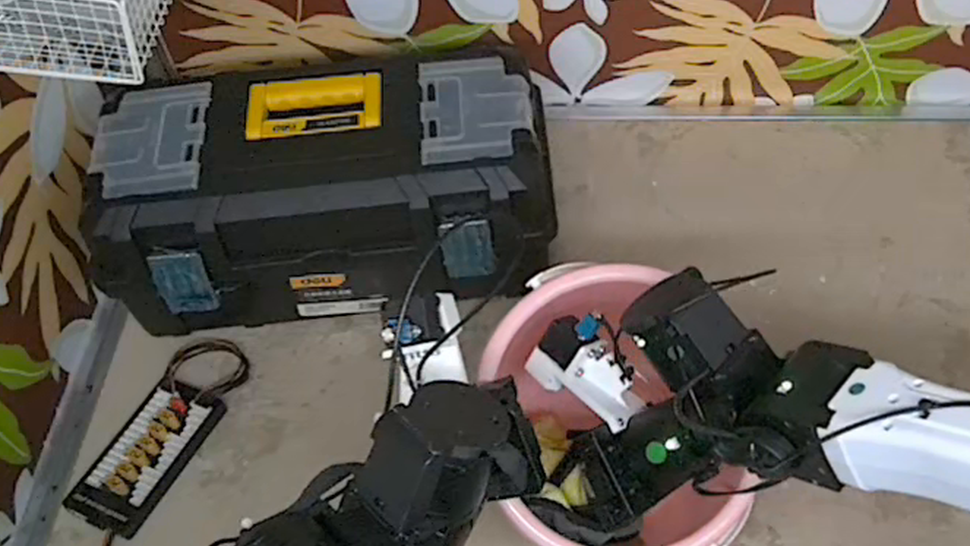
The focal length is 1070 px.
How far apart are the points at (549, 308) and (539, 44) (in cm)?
49.6
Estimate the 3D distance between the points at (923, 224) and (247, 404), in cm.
70.4
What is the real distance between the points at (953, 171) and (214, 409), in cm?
79.7
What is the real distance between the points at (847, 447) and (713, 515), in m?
0.19
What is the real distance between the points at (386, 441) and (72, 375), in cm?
67.1
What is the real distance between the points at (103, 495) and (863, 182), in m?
0.81
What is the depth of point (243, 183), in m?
0.94
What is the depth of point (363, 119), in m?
0.98
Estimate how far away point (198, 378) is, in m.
1.00
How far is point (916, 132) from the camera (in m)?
1.23
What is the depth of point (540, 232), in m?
1.00
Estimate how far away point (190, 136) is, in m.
0.97
